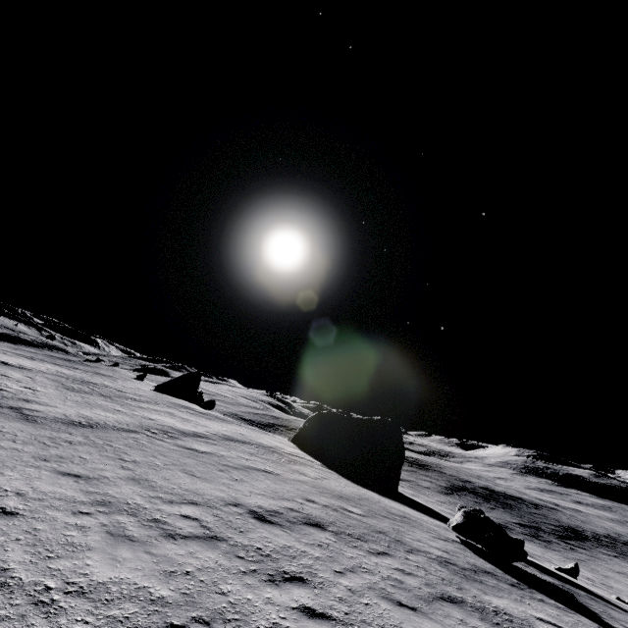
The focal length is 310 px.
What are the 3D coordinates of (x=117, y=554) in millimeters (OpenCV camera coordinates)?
(-3532, 4324, 5637)

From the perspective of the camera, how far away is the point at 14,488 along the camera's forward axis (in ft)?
23.8

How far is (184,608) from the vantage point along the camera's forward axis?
4688mm

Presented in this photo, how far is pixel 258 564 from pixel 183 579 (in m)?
1.71

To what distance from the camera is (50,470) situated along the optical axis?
8.88 metres

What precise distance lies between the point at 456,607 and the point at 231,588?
5.28 m

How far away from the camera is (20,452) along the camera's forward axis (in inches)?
382

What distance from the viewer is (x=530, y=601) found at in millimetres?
8875

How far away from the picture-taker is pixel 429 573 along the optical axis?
8.65 meters

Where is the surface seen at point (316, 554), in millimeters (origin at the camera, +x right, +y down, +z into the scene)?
(61, 5973, 7785)

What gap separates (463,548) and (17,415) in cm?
2019

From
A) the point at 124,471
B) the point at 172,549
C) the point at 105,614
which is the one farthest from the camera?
the point at 124,471

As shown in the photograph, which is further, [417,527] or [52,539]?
[417,527]

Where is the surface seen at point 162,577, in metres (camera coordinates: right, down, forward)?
(-2.56, 4.45, 5.31)

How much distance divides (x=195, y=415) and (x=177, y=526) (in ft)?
86.9

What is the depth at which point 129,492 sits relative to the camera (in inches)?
343

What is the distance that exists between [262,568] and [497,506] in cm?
7150

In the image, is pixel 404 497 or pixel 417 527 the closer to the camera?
pixel 417 527

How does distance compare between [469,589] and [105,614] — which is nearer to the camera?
[105,614]

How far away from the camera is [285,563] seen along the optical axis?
22.6ft

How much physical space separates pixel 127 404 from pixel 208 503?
21878mm

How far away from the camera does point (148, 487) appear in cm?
946

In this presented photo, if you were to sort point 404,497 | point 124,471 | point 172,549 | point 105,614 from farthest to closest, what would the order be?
point 404,497
point 124,471
point 172,549
point 105,614
